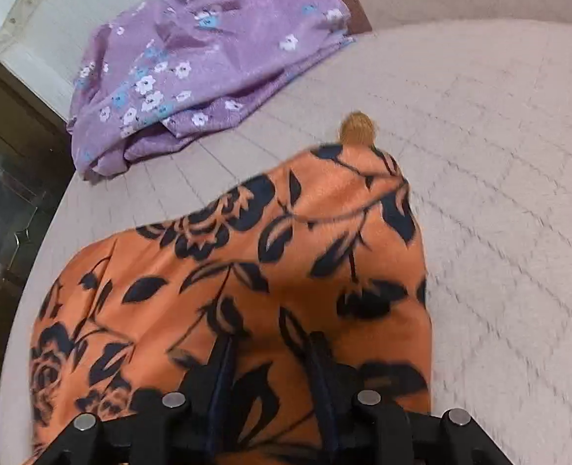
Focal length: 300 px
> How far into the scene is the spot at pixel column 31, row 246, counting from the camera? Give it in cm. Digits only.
71.6
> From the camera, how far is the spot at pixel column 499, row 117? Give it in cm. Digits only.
18.7
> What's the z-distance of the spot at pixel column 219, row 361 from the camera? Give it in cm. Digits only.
9.1
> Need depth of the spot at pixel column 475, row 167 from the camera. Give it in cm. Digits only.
17.3
